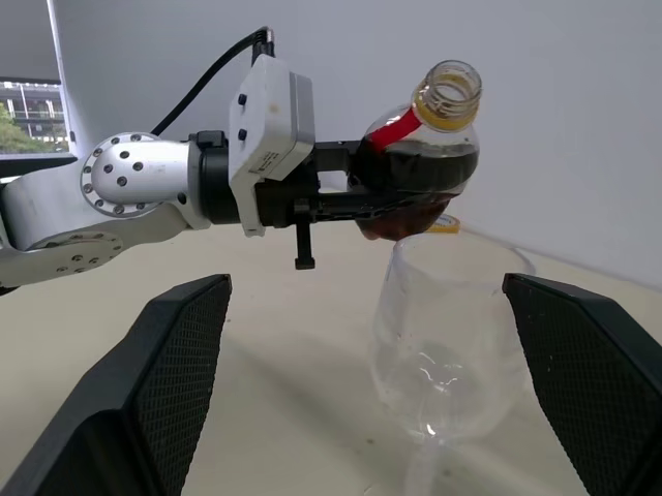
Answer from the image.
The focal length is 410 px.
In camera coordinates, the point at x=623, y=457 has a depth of 6.3 centimeters.
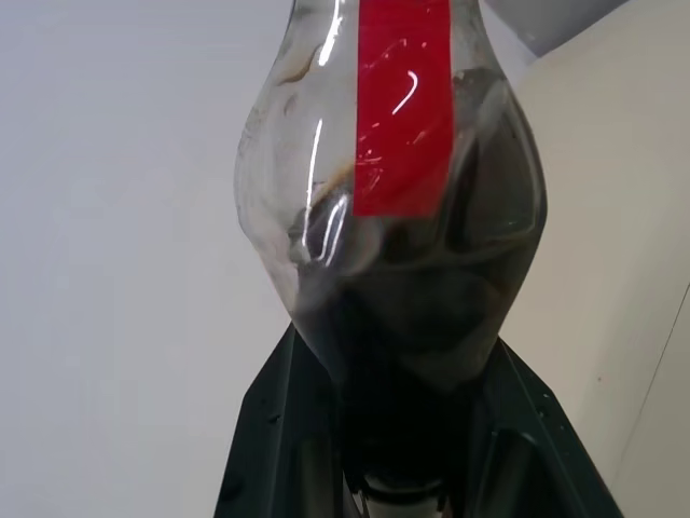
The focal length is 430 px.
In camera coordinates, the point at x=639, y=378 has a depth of 28.5 centimeters.
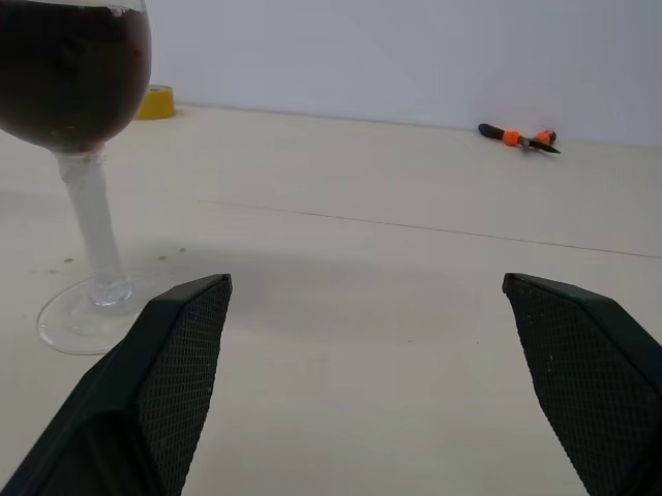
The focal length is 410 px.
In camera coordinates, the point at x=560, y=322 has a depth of 8.0 centimeters.
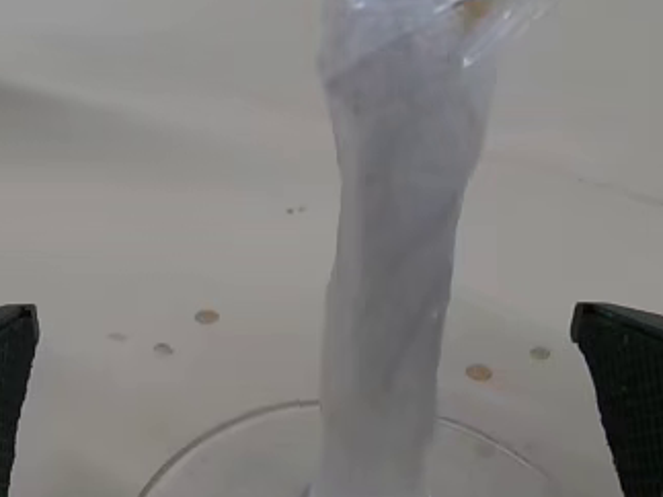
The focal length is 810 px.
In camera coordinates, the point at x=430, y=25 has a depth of 7.7 centimeters.
